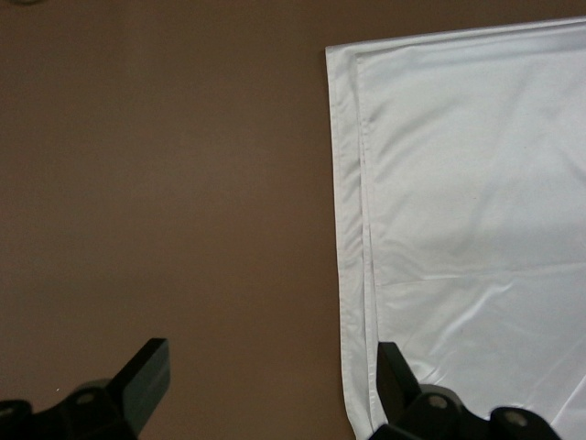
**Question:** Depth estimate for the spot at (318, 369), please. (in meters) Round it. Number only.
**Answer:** 0.60

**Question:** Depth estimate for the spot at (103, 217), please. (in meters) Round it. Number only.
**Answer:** 0.59

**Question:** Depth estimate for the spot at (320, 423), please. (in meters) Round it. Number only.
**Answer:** 0.61

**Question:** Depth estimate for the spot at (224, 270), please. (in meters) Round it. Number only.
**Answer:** 0.59

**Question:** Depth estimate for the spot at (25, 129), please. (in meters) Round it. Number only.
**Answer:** 0.58

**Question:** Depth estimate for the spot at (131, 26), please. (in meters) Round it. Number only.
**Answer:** 0.55

